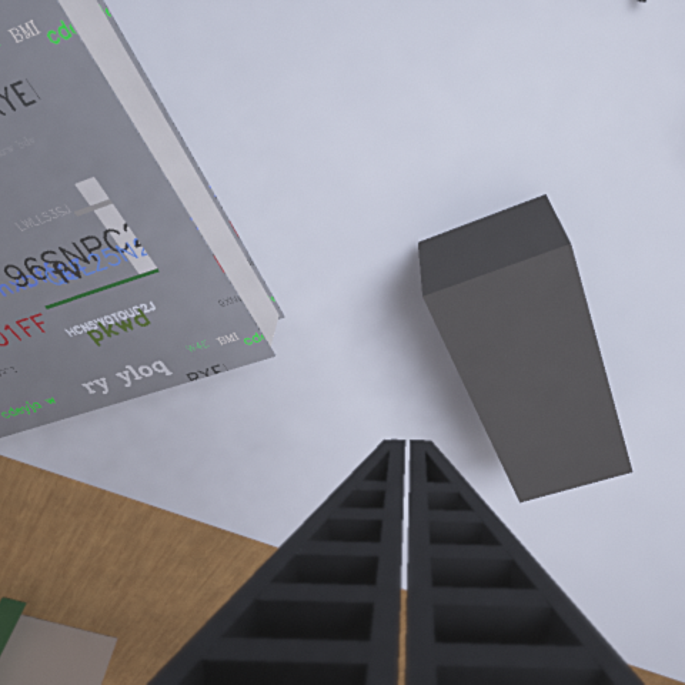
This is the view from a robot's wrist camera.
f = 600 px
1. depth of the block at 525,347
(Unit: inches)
8.2
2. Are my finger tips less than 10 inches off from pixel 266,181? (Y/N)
Y
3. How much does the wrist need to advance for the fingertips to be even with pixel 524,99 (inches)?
3.5
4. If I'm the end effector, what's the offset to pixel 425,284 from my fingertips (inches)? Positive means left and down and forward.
-0.2, -0.9, 3.1
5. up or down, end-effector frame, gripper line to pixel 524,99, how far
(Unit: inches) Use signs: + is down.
-3.2
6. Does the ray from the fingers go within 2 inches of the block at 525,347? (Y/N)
Y
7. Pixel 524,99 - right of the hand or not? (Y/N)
Y
